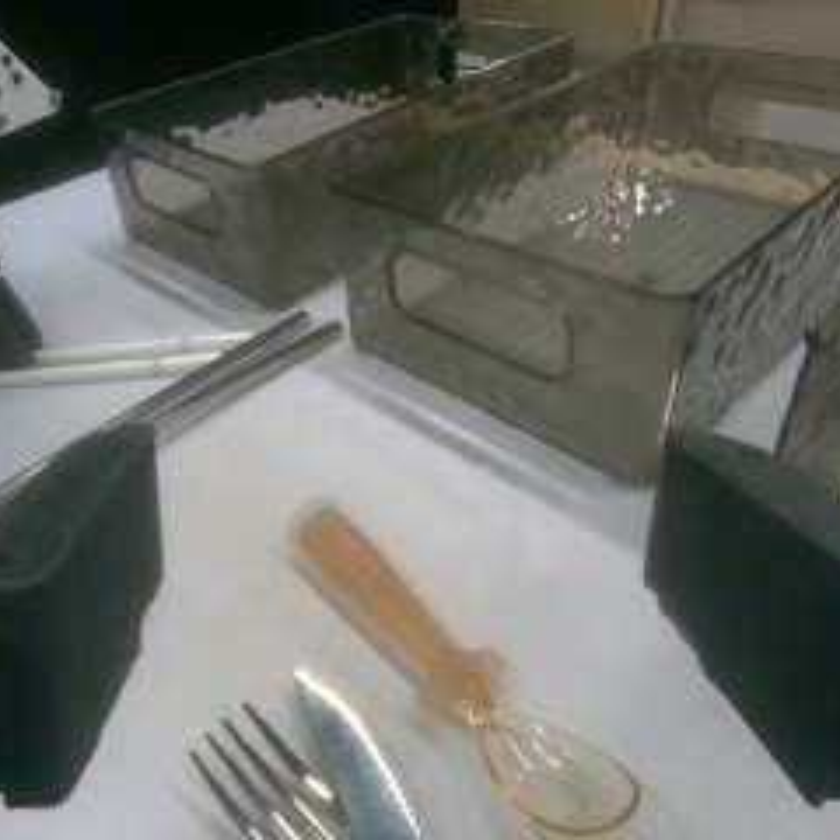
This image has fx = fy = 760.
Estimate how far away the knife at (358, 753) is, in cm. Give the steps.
Actual size ≈ 1.5 cm
Endpoints: (324, 769), (379, 745)
Size in the image = √((379 − 324)² + (769 − 745)²) = 60 px
Depth = focal length × actual size ÷ size in the image = 760 × 1.5 ÷ 60 = 19.0 cm
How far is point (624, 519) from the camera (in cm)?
25.3
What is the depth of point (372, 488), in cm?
27.8
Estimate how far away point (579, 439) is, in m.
0.270
